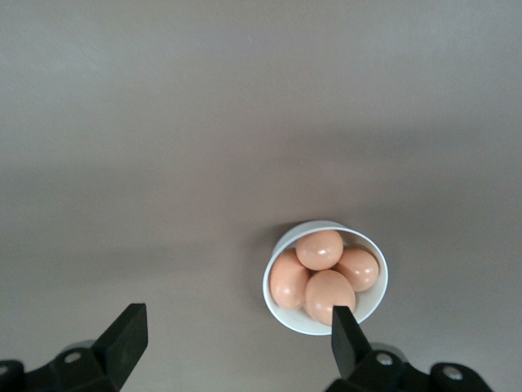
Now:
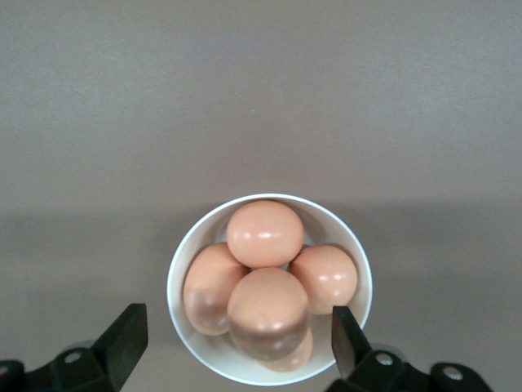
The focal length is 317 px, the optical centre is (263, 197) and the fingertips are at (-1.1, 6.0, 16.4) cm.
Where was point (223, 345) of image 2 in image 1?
[295, 313]
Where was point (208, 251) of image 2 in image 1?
[283, 258]
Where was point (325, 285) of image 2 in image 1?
[359, 276]
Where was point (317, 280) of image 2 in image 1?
[354, 274]
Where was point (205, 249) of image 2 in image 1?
[281, 258]
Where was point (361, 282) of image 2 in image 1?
[381, 271]
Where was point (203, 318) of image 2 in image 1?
[285, 300]
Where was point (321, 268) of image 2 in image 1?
[356, 266]
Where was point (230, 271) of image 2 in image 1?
[301, 272]
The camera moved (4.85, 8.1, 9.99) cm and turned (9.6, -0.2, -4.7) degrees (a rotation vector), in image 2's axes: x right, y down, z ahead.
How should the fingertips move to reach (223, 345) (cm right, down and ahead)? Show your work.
Same point in image 1: (295, 313)
Lens distortion: small
Corrected for the turn = (295, 313) rotated by (-9.6, 0.2, 4.7) degrees = (286, 380)
Shift in x = 286 - 223 = 63 px
Pixels from centre = 286 - 263 = 23 px
Depth = (focal length * move right - pixels from centre * move ahead) / shift = (317 * 4.85 - 23 * 9.99) / 63 = (1537.45 - 229.77) / 63 = 1307.68 / 63 = 20.8 cm
Right of the camera = (x - centre x) * depth / focal length = (223 - 263) * 20.8 / 317 = -2.6 cm
Down from the camera = (y - centre y) * depth / focal length = (345 - 197) * 20.8 / 317 = 9.7 cm
Offset = (right, down, depth) - fingertips = (-2.6, 9.7, 20.8) - (-1.1, 6.0, 16.4) = (-1.5, 3.7, 4.4) cm
Is that point where the fingertips would close? no
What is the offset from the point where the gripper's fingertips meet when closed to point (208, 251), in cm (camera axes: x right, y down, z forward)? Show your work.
Same point in image 1: (283, 258)
Lens distortion: small
Corrected for the turn = (283, 258) rotated by (-9.6, 0.2, 4.7) degrees = (278, 317)
Shift in x = 278 - 208 = 70 px
Pixels from centre = 278 - 263 = 15 px
Depth = (focal length * move right - pixels from centre * move ahead) / shift = (317 * 4.85 - 15 * 9.99) / 70 = (1537.45 - 149.85) / 70 = 1387.6 / 70 = 19.8 cm
Right of the camera = (x - centre x) * depth / focal length = (208 - 263) * 19.8 / 317 = -3.4 cm
Down from the camera = (y - centre y) * depth / focal length = (251 - 197) * 19.8 / 317 = 3.4 cm
Offset = (right, down, depth) - fingertips = (-3.4, 3.4, 19.8) - (-1.1, 6.0, 16.4) = (-2.3, -2.6, 3.4) cm
Is that point where the fingertips would close? no
